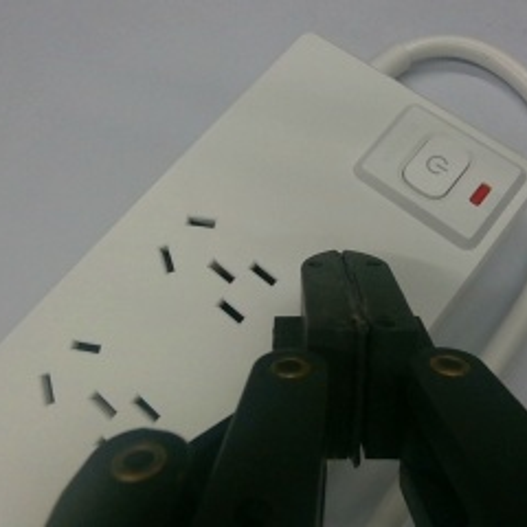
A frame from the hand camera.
Give the 3D distance separating the small red indicator at <484, 189> and the power button at <440, 163>. 0.013m
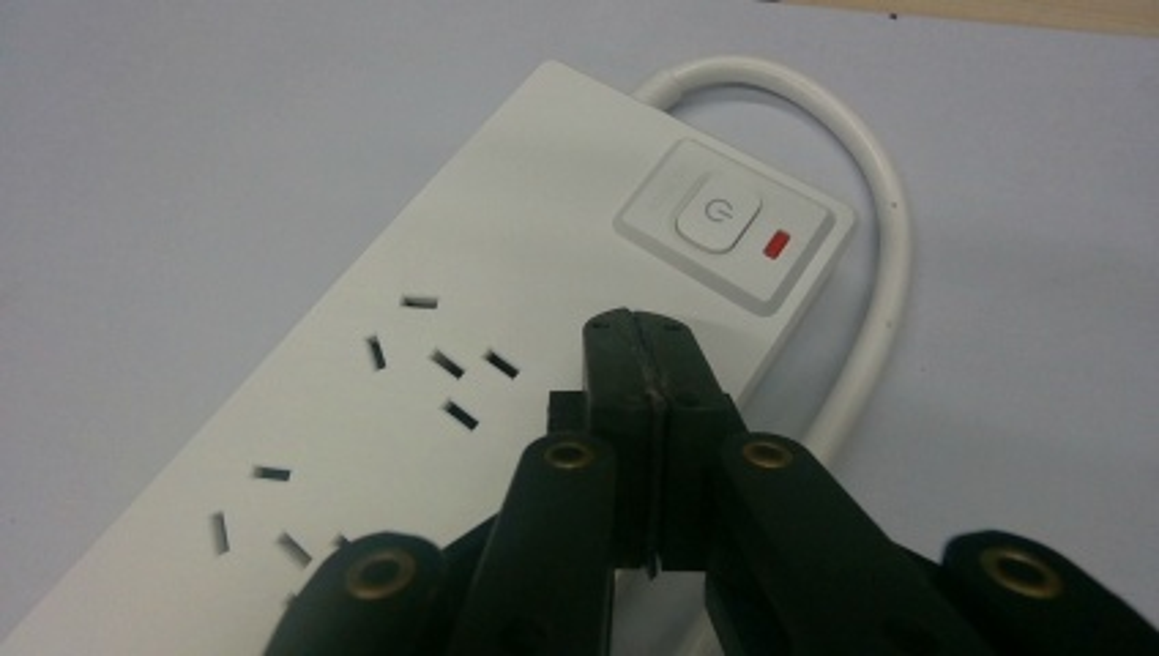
Give the 3D distance separating the small red indicator at <777, 241> and the power strip at <594, 211>. 0.038m
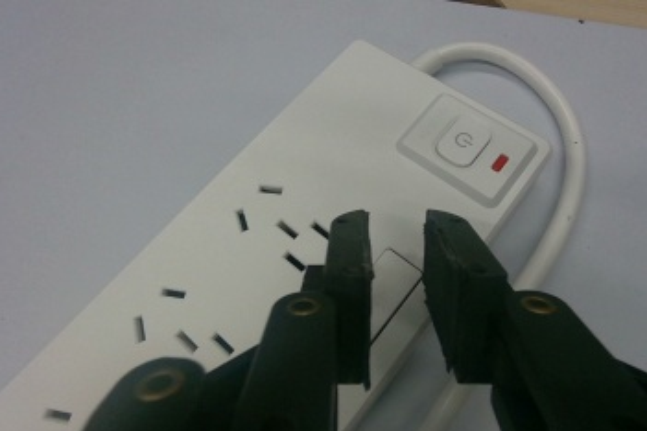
Give the 3D distance separating the small red indicator at <500, 161> and the power button at <463, 142>. 0.013m
